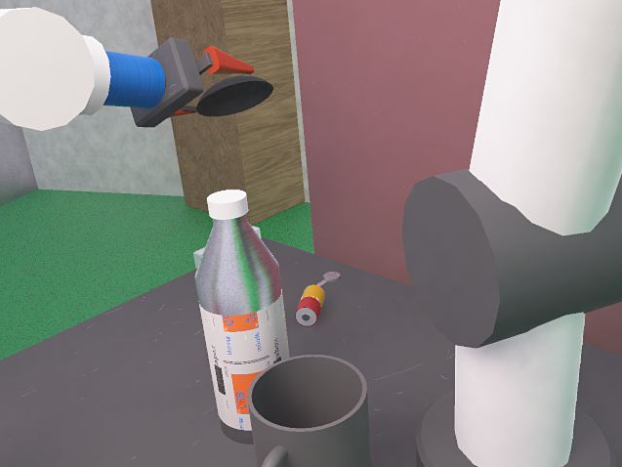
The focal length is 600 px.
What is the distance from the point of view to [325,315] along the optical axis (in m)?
0.695

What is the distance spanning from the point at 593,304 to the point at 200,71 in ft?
1.403

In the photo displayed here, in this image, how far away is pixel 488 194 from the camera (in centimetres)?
33.4

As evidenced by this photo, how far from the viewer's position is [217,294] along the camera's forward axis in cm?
45.9

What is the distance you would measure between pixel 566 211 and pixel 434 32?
0.472 m

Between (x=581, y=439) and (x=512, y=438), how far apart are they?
77mm

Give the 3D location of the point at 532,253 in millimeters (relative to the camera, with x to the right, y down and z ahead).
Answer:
(119, 11, 324)

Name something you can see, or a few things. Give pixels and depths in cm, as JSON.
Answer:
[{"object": "bowl", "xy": [233, 96], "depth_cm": 73.5}, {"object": "battery", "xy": [310, 306], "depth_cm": 66.7}, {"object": "bottle", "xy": [238, 310], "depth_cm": 46.3}]

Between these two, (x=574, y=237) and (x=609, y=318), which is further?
(x=609, y=318)

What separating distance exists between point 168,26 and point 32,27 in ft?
7.950

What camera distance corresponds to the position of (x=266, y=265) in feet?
1.540

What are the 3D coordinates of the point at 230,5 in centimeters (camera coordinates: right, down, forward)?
(-32.7, -93.1, 245.2)

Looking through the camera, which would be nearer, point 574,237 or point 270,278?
point 574,237

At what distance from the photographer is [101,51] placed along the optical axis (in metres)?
0.534

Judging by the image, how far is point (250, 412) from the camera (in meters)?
0.407

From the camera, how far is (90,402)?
585 mm

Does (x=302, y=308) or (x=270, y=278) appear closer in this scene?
(x=270, y=278)

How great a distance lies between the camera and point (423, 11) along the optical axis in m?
0.731
